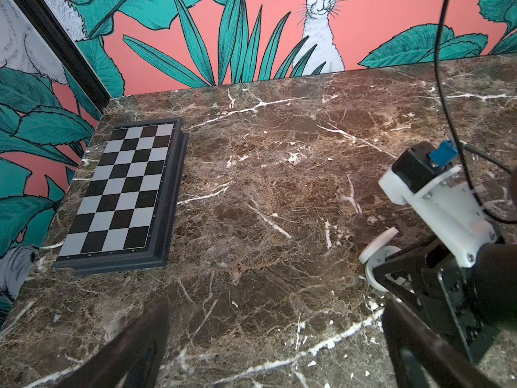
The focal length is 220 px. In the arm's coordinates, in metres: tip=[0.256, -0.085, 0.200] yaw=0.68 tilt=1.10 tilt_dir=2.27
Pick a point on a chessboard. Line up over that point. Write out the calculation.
Chessboard: pixel (119, 236)
Spot straight below the gripper: (275, 342)
Gap right in the image ≈ -0.205 m
Gap up in the image ≈ 0.108 m
Image right, in the arm's axes = (cos(yaw), sin(yaw)) = (cos(0.68), sin(0.68)) = (0.778, 0.629)
Image up, in the arm's axes = (-sin(yaw), cos(yaw)) = (-0.629, 0.778)
Move = gap right × image right + gap up × image up = -0.205 × (0.778, 0.629) + 0.108 × (-0.629, 0.778) = (-0.227, -0.045) m
Goal = tip + move = (0.256, -0.085) + (-0.227, -0.045) = (0.029, -0.130) m
Distance to move = √((-0.227)² + (-0.045)²) = 0.231 m
Lined up before the move (within 0.02 m)? 0.231 ≥ 0.02, so no
